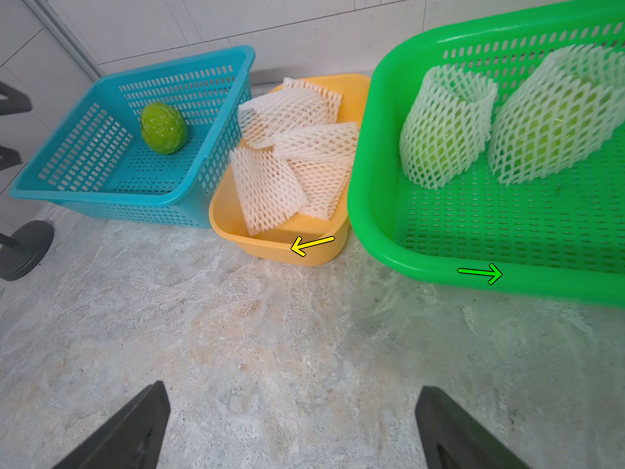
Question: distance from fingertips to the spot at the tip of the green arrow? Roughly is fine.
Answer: 0.15 m

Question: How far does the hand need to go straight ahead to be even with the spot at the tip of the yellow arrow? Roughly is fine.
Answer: 0.16 m

